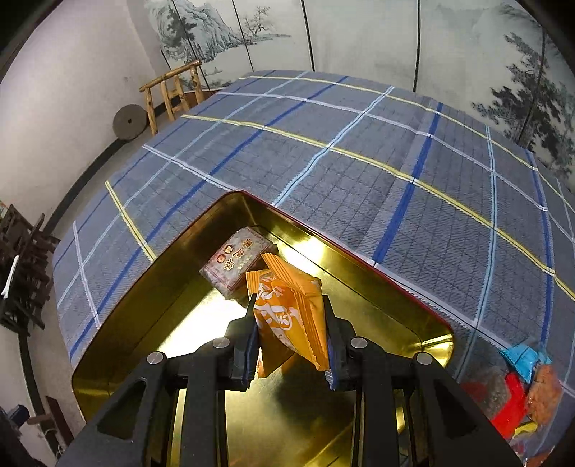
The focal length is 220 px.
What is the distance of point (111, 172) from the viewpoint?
1796 millimetres

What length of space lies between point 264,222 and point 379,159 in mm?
153

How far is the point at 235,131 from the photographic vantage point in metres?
0.298

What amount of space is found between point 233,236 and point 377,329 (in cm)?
12.4

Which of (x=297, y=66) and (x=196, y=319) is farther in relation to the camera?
(x=297, y=66)

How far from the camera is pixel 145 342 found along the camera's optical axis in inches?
5.93

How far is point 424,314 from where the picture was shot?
0.316 ft

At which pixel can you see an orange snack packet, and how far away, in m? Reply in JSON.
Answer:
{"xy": [288, 313], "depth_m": 0.093}

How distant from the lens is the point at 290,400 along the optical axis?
0.399ft

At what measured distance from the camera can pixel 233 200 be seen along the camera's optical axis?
15.4cm

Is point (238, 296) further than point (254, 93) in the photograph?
No

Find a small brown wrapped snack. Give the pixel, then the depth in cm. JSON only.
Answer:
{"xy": [235, 264], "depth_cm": 15.1}

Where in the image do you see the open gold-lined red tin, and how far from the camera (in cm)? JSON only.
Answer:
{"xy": [173, 259], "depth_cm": 14.2}

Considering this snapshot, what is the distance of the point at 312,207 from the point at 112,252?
251 mm

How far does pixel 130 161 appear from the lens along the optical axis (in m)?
0.336

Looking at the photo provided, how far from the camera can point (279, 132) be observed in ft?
0.899

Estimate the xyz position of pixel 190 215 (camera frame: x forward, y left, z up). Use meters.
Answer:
(0.220, 0.105, 0.030)

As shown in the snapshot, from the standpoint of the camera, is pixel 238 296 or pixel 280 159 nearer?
pixel 238 296

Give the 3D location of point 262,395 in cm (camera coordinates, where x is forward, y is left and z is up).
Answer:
(12.6, 1.8, -10.5)

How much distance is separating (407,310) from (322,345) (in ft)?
0.195
